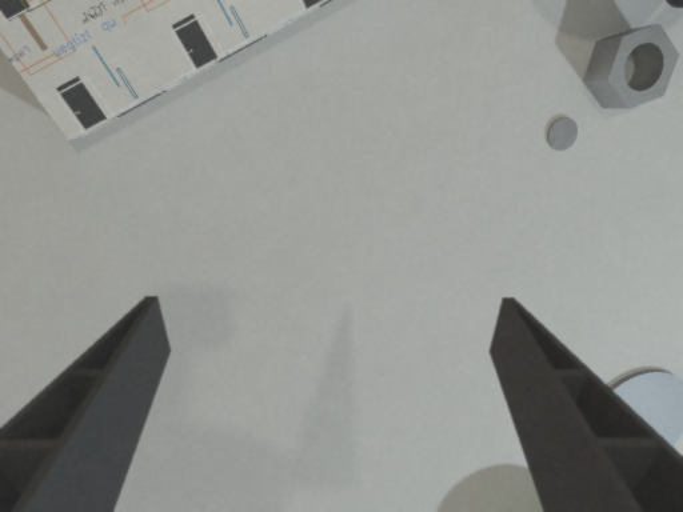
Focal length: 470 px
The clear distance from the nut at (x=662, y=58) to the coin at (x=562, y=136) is 0.02 metres.
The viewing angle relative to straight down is 21 degrees.
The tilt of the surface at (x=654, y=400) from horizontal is 0 degrees.
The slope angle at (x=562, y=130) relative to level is 0 degrees.
